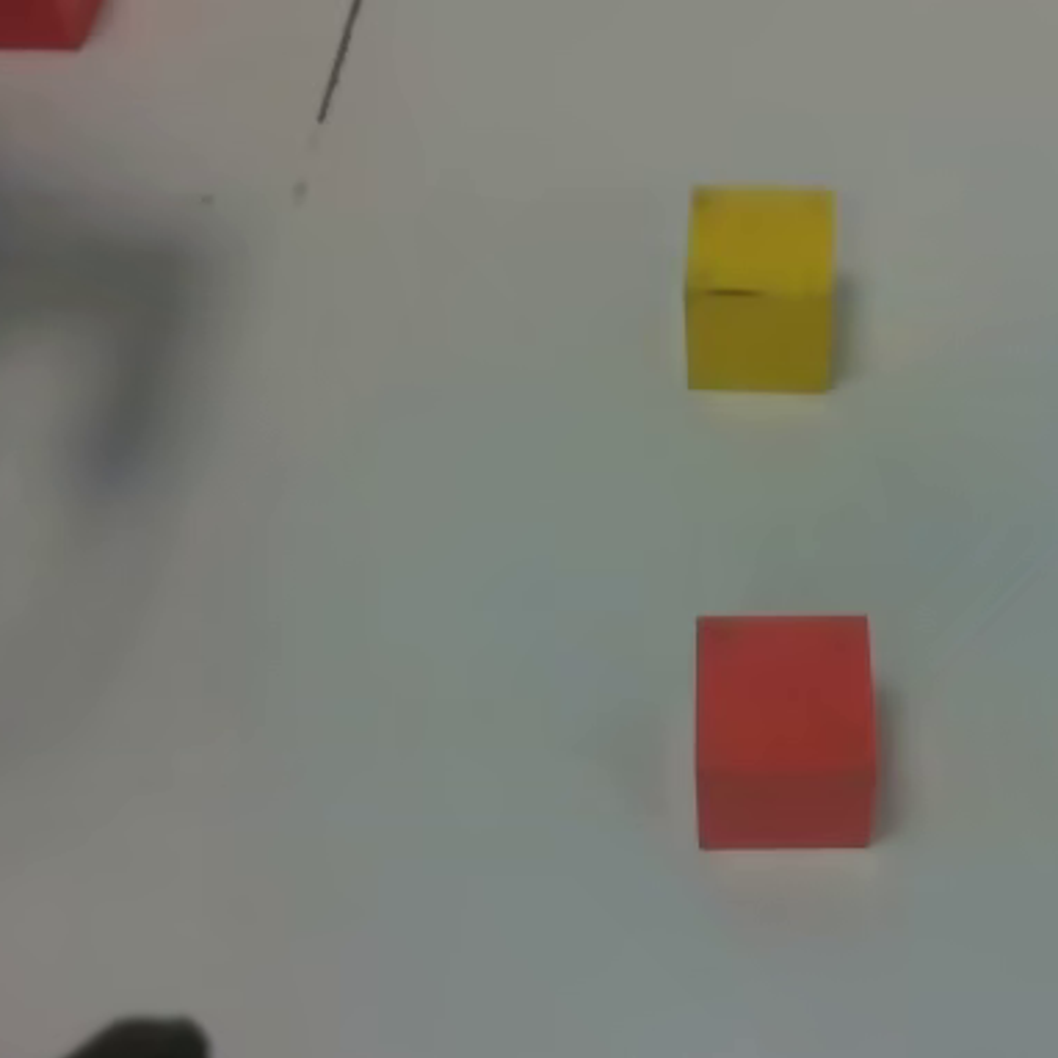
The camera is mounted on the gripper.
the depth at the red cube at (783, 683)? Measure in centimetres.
I'd say 37.4 centimetres.

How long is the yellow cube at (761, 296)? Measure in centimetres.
Looks like 5.5 centimetres.

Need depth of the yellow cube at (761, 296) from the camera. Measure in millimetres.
That's 449 millimetres.

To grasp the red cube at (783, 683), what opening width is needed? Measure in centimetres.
Roughly 3.9 centimetres.

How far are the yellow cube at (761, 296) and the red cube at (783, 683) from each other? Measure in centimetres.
The distance is about 12.7 centimetres.

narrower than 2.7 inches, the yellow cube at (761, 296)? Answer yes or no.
Yes

